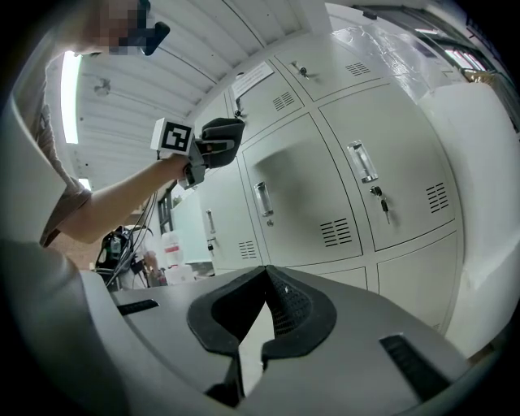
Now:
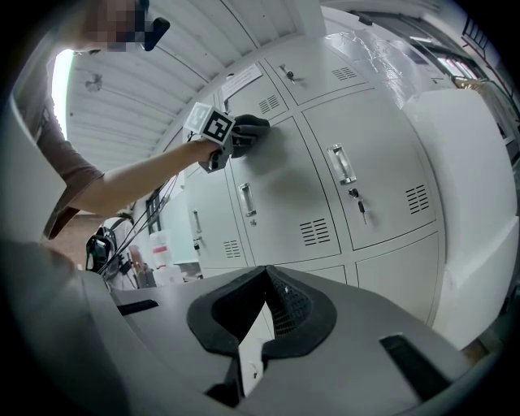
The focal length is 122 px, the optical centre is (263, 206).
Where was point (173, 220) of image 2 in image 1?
[185, 220]
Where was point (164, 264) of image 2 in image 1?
[176, 263]
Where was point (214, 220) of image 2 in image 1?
[229, 220]
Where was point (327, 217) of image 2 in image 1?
[348, 216]
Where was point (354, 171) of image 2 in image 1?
[375, 168]
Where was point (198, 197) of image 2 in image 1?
[212, 197]
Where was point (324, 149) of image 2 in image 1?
[344, 146]
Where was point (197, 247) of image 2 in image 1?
[210, 247]
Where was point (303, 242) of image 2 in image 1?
[324, 243]
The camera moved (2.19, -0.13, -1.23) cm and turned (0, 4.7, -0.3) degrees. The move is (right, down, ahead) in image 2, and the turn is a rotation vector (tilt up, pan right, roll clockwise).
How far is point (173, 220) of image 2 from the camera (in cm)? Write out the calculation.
Same point in image 1: (185, 220)
Lens distortion: too large to triangulate
Depth ≈ 202.4 cm
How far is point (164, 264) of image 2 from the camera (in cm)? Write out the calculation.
Same point in image 1: (176, 263)
Lens distortion: too large to triangulate
Depth ≈ 118.5 cm
